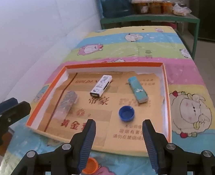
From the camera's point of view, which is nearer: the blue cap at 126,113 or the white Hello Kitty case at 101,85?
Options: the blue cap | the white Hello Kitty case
the blue cap
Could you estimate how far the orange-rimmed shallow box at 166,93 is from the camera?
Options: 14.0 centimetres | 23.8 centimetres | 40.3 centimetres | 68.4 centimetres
23.8 centimetres
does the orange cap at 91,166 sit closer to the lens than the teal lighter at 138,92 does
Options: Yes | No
Yes
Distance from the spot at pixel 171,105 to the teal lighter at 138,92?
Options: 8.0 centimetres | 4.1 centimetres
8.0 centimetres
